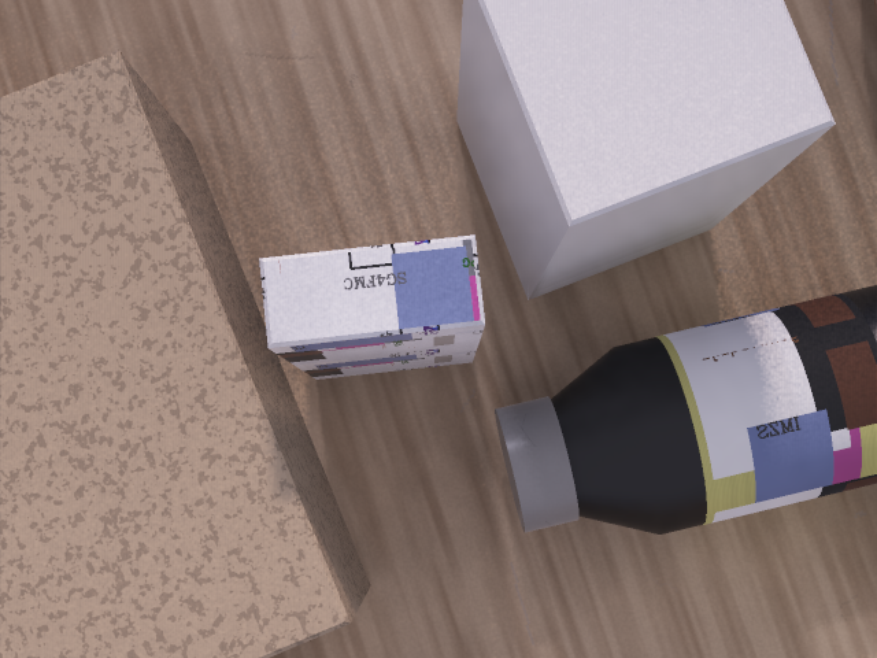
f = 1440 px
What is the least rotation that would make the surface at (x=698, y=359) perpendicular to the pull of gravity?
Approx. 41°.

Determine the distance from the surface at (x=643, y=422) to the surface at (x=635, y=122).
Approx. 3.5 in.

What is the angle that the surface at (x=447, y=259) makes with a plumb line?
Approx. 90°.

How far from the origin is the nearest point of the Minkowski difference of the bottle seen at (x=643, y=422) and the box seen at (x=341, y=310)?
Approx. 0.5 in.

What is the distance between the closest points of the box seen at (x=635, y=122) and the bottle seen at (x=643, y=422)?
Approx. 0.8 in.

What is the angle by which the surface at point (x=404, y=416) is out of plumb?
Approx. 90°.

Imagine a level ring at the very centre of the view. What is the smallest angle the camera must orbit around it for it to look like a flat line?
Approx. 85°.

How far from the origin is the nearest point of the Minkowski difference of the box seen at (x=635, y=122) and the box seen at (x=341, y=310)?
Approx. 0.6 in.

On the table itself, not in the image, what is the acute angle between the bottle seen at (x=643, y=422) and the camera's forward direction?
Approx. 77°.

